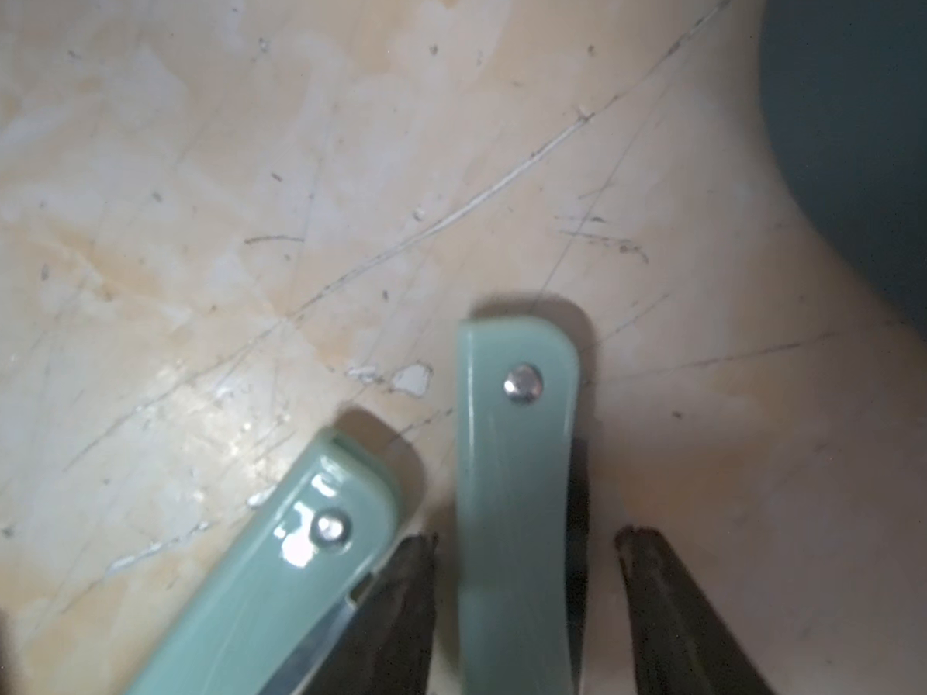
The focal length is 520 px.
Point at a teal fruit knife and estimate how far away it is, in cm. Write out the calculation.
Location: (513, 435)
Opposite edges: (457, 534), (567, 534)
Apparent span = 567 - 457 = 110 px
Physical span ≈ 2.0 cm
Depth = focal length · physical span / apparent span = 520 · 2.0 / 110 = 9.5 cm
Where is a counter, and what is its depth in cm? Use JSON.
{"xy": [97, 224], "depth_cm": 9.6}
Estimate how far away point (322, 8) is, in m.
0.10
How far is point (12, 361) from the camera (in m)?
0.10
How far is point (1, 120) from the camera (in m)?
0.10
